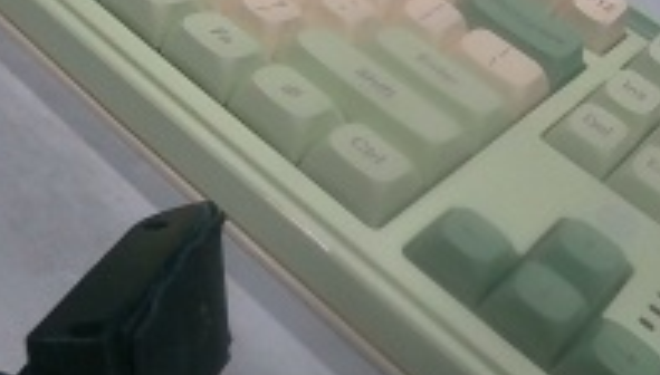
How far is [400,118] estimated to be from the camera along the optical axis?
0.541ft

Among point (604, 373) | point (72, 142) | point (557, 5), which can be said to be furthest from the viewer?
point (557, 5)

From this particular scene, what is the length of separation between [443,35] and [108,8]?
0.280 feet

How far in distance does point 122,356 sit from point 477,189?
0.11 metres

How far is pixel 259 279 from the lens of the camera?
0.16 meters

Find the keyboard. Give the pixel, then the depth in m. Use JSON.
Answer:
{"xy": [356, 82], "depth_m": 0.171}

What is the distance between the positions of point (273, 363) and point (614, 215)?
8.7cm

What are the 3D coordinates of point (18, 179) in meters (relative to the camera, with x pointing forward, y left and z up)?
(0.167, 0.069, 0.002)

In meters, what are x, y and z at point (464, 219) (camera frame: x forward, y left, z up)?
(0.150, -0.028, -0.007)

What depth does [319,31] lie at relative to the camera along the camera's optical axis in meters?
0.18

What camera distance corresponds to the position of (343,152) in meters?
0.15

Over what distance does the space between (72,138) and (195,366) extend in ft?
0.36

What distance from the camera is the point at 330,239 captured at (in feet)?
0.49

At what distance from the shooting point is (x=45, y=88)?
0.19 meters

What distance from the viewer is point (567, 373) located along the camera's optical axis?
0.439ft

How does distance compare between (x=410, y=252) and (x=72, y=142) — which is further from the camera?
(x=72, y=142)

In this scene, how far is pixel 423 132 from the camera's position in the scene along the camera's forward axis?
0.16m

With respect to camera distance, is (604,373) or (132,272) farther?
(604,373)
